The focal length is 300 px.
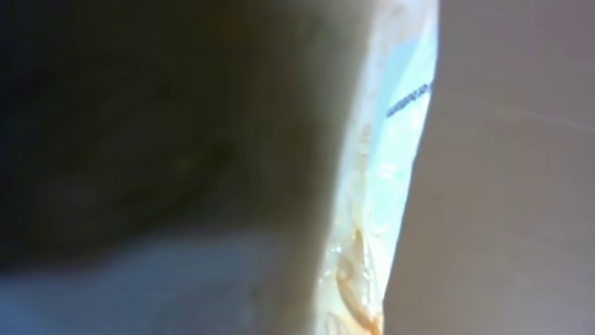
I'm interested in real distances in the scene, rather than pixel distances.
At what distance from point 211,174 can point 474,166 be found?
183mm

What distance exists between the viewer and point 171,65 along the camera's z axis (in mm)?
131

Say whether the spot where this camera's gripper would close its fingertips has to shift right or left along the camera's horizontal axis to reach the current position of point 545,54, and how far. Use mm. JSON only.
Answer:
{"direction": "right", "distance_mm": 150}

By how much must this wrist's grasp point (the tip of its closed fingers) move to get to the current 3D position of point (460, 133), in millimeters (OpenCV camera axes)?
(116, -58, 114)

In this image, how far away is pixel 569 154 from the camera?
0.628 feet

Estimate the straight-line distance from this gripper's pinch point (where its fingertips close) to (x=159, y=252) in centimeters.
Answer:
6.3

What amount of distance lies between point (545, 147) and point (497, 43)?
0.075 m

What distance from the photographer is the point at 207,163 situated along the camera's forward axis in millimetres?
133

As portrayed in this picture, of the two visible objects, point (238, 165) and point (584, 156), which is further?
point (584, 156)

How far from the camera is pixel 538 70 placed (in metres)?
0.181

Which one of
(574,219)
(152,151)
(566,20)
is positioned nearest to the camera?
(152,151)

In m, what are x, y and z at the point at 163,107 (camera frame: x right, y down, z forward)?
(-0.057, -0.026, 0.129)

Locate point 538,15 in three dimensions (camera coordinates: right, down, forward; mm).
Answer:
(145, -90, 178)

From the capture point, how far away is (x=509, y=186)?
209 mm

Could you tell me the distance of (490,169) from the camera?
21.0cm

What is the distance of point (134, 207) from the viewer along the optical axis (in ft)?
0.403

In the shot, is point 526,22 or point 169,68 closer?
point 169,68

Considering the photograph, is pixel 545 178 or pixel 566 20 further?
pixel 545 178

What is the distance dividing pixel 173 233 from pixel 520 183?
222 millimetres

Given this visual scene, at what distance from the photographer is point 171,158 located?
0.128 metres

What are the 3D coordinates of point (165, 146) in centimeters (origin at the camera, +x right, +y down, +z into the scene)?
(-5.5, -0.9, 12.8)

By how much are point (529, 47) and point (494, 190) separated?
0.308ft

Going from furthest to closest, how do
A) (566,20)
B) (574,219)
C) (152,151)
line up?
1. (574,219)
2. (566,20)
3. (152,151)

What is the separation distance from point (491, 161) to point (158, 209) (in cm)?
21.2

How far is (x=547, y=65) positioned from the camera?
17.9 cm
